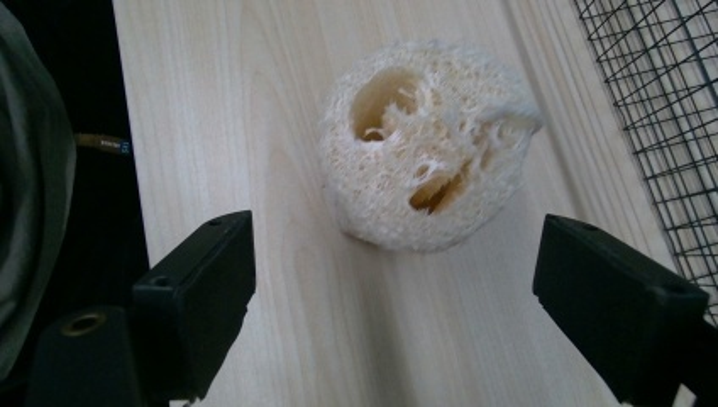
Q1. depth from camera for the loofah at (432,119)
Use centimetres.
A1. Roughly 10.7 cm from the viewpoint.

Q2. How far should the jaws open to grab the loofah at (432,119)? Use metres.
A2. Maybe 0.059 m.

